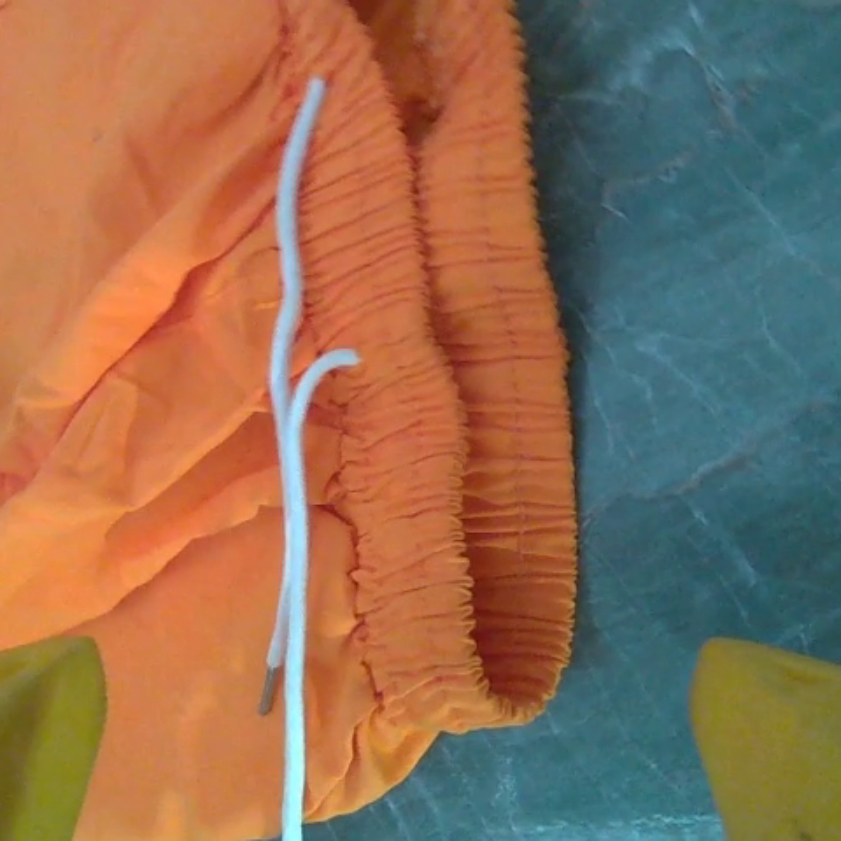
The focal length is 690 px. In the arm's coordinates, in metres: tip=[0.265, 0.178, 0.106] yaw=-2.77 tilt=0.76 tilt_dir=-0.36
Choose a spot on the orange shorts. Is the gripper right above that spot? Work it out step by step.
Orange shorts: pixel (53, 167)
Spot straight below the gripper: (611, 566)
Error right in the picture ≈ -0.221 m
Error up in the picture ≈ 0.142 m
Picture right, in the arm's axes = (cos(yaw), sin(yaw)) = (cos(-2.77), sin(-2.77)) = (-0.932, -0.363)
Picture up, in the arm's axes = (-sin(yaw), cos(yaw)) = (0.363, -0.932)
Move = error right × picture right + error up × picture up = -0.221 × (-0.932, -0.363) + 0.142 × (0.363, -0.932) = (0.258, -0.052) m
Target = tip + move = (0.265, 0.178) + (0.258, -0.052) = (0.523, 0.126) m
Length of the move = √(0.258² + (-0.052)²) = 0.263 m
Lined up (within 0.02 m)? 0.263 ≥ 0.02, so no
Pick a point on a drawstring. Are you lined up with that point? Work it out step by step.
Drawstring: pixel (291, 407)
Spot straight below the gripper: (611, 566)
Error right in the picture ≈ -0.071 m
Error up in the picture ≈ 0.040 m
Picture right, in the arm's axes = (cos(yaw), sin(yaw)) = (cos(-2.77), sin(-2.77)) = (-0.932, -0.363)
Picture up, in the arm's axes = (-sin(yaw), cos(yaw)) = (0.363, -0.932)
Move = error right × picture right + error up × picture up = -0.071 × (-0.932, -0.363) + 0.040 × (0.363, -0.932) = (0.081, -0.012) m
Target = tip + move = (0.265, 0.178) + (0.081, -0.012) = (0.346, 0.166) m
Length of the move = √(0.081² + (-0.012)²) = 0.082 m
Lined up (within 0.02 m)? 0.082 ≥ 0.02, so no
